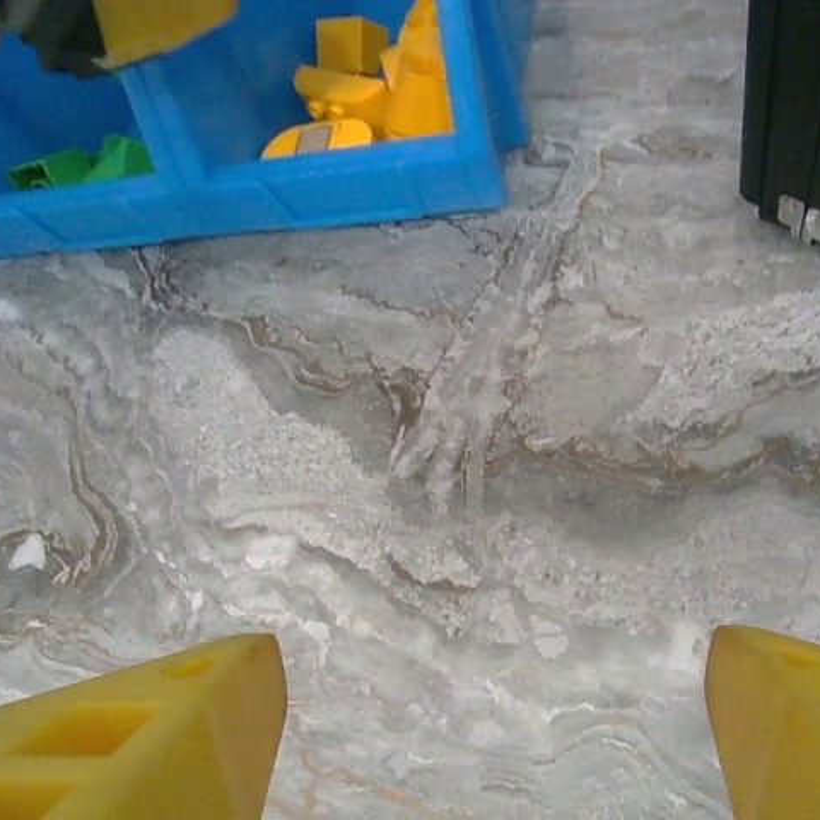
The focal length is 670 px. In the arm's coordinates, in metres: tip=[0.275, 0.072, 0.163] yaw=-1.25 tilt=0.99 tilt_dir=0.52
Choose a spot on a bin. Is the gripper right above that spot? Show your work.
Bin: at (352, 180)
Spot straight below the gripper: (625, 732)
Error right in the image ≈ -0.090 m
Error up in the image ≈ 0.227 m
Image right, in the arm's axes = (cos(yaw), sin(yaw)) = (cos(-1.25), sin(-1.25)) = (0.315, -0.949)
Image up, in the arm's axes = (-sin(yaw), cos(yaw)) = (0.949, 0.315)
Move = error right × image right + error up × image up = -0.090 × (0.315, -0.949) + 0.227 × (0.949, 0.315) = (0.187, 0.157) m
Target = tip + move = (0.275, 0.072) + (0.187, 0.157) = (0.462, 0.229) m
Length of the move = √(0.187² + 0.157²) = 0.244 m
Lined up (within 0.02 m)? 0.244 ≥ 0.02, so no
